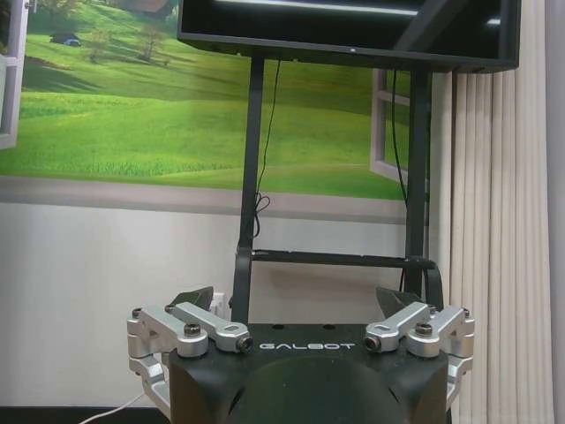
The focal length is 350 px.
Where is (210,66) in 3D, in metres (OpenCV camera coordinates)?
(-0.227, -0.503, 1.167)

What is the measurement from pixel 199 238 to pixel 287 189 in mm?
337

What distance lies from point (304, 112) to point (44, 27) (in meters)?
0.897

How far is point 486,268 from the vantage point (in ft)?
3.500

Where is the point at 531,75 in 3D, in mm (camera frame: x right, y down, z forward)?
(827, -453, 1110)

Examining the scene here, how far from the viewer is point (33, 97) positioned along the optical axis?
1111 mm

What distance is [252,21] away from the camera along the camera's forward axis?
94.1 cm

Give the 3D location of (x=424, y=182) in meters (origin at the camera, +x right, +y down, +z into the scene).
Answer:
(0.451, -0.099, 1.058)

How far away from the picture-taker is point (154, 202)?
113.1cm

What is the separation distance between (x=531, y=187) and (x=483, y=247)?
9.95 inches

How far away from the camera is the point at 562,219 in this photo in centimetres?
107.7

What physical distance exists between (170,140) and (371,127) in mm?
688

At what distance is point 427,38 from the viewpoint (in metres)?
0.970

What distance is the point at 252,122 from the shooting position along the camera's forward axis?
1.043 metres

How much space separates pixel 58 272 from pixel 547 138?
64.98 inches

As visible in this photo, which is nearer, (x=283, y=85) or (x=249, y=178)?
(x=249, y=178)

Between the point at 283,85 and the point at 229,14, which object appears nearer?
the point at 229,14

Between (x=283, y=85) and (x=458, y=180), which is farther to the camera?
(x=283, y=85)

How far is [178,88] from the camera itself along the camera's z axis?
1154mm

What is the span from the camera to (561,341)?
106.4 cm

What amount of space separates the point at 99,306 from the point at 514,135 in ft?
4.723
